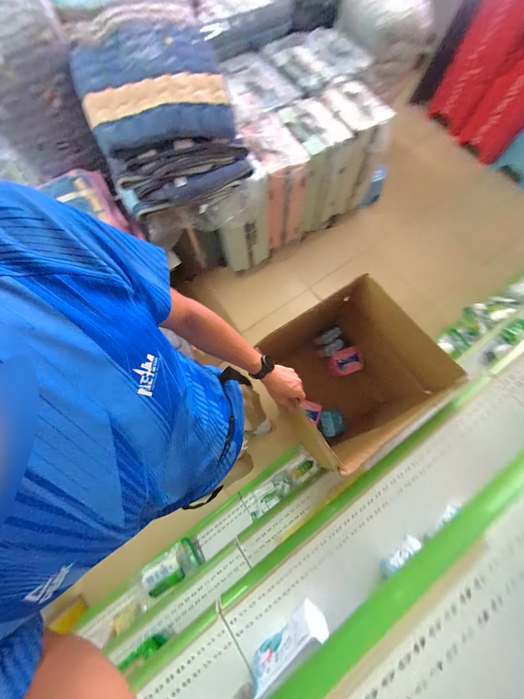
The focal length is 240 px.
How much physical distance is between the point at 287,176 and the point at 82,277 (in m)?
1.38

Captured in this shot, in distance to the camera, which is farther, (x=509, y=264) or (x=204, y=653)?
(x=509, y=264)

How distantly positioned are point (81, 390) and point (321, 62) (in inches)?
94.76

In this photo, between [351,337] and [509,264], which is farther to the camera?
[509,264]

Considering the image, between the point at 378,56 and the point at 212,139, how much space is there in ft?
4.74

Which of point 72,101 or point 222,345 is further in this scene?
point 72,101

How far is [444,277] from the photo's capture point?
1956mm

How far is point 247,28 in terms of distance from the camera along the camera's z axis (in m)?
1.71

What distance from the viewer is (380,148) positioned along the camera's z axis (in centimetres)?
135.3

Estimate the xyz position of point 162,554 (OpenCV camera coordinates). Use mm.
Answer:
(-449, 924, 1089)

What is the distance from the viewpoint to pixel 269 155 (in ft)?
4.24

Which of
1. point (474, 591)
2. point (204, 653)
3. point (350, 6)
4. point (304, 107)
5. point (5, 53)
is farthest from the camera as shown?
point (350, 6)

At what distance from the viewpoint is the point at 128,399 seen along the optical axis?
0.23 m

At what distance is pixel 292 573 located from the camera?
0.54m

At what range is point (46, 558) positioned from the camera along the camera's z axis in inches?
7.48

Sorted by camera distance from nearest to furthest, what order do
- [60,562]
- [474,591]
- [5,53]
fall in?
[60,562], [474,591], [5,53]

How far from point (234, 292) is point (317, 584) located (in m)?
1.91

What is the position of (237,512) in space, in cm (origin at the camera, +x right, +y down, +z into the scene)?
(-12.0, 78.8, 116.8)

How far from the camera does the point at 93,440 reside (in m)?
0.21

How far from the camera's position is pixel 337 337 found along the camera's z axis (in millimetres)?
1046

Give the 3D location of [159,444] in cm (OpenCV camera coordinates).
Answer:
(-12.2, 11.3, 28.7)

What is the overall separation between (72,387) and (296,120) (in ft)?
5.90

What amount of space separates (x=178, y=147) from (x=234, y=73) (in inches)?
43.31
